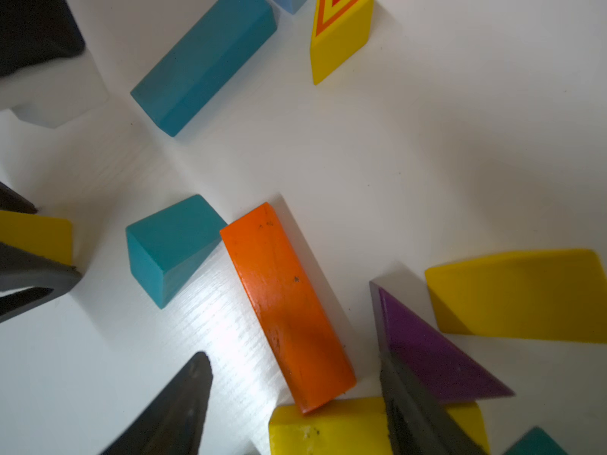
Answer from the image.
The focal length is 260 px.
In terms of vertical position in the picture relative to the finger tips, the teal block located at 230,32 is further up.
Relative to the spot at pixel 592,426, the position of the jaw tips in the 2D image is higher.
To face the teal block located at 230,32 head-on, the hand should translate 3.5 centimetres left and 11.4 centimetres up.
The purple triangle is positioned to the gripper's right.
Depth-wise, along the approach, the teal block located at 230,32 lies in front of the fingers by 11.2 centimetres.
